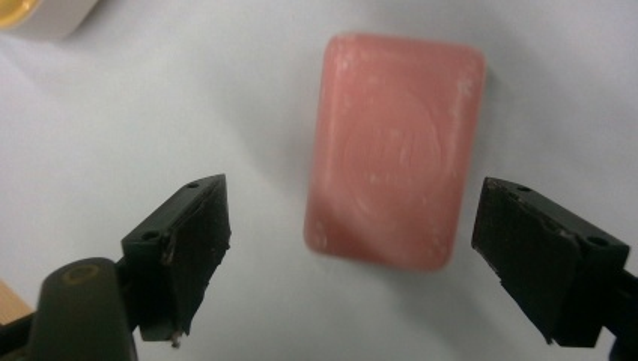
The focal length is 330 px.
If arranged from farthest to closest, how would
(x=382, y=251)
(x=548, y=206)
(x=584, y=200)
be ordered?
1. (x=584, y=200)
2. (x=382, y=251)
3. (x=548, y=206)

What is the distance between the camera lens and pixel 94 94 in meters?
0.140

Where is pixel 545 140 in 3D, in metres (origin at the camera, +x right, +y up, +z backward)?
(0.089, 0.016, -0.127)

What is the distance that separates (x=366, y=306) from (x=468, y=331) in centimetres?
4.5

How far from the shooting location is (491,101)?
0.416 ft

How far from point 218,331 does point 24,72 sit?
142 mm

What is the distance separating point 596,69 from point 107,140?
19.9 centimetres

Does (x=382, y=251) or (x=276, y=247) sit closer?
(x=382, y=251)

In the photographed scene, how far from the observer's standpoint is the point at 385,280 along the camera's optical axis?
140 millimetres

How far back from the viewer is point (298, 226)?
140 millimetres

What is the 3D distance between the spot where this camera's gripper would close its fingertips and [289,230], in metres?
0.039

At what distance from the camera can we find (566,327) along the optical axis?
0.216ft

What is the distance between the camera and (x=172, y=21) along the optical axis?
132 mm

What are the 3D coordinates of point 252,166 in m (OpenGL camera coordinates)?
(-0.028, 0.006, -0.138)

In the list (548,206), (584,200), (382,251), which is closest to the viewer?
(548,206)

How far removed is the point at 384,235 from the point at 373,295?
0.154 ft

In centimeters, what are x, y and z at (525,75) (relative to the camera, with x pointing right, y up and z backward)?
(8.0, 4.0, -12.5)

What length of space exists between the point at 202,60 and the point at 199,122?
25 mm

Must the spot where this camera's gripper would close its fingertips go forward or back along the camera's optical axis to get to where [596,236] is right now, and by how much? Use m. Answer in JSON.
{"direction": "back", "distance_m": 0.050}

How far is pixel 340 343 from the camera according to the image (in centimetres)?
14.6

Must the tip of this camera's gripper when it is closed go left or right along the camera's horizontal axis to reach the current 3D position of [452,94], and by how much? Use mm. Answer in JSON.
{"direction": "right", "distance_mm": 32}

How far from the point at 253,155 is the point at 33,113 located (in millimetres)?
100

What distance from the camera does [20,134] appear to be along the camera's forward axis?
0.145 metres

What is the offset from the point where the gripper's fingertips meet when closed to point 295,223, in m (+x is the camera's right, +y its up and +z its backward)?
(-0.019, -0.012, -0.028)

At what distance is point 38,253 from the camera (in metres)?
0.153
